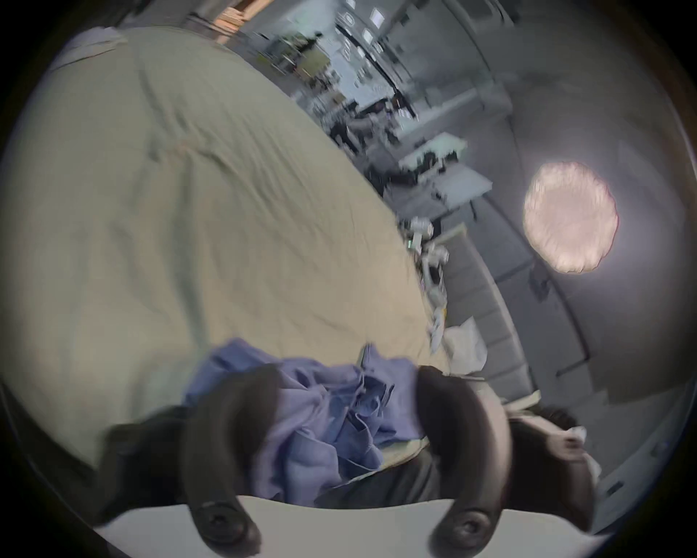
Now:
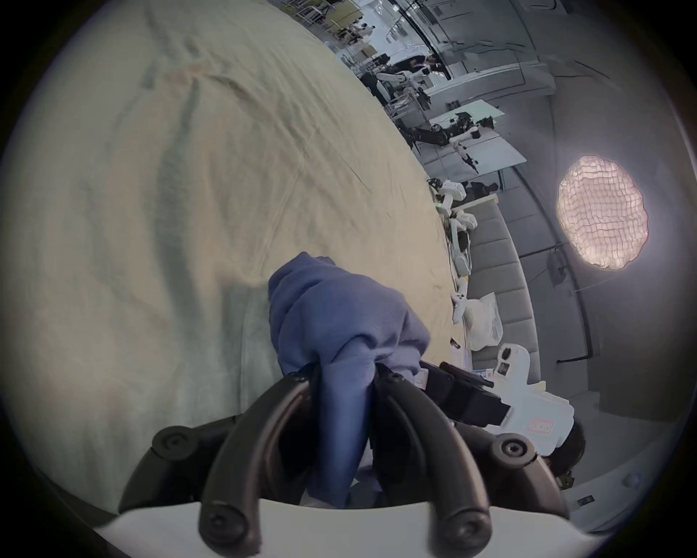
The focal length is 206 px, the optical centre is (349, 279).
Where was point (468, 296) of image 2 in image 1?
[446, 326]
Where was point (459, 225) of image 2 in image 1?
[430, 260]
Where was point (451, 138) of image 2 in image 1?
[419, 178]
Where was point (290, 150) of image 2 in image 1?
[261, 212]
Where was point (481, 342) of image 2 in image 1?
[466, 367]
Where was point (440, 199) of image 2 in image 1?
[410, 239]
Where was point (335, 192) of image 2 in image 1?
[299, 244]
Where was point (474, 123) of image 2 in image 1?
[439, 160]
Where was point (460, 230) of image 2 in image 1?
[431, 265]
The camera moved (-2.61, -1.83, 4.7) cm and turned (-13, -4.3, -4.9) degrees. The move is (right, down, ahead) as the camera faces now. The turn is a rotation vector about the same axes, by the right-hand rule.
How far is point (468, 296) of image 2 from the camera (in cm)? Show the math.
In image 1: (446, 326)
Lens distortion: too large to triangulate
Depth ≈ 99.4 cm
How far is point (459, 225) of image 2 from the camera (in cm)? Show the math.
In image 1: (430, 260)
Lens distortion: too large to triangulate
Depth ≈ 91.4 cm
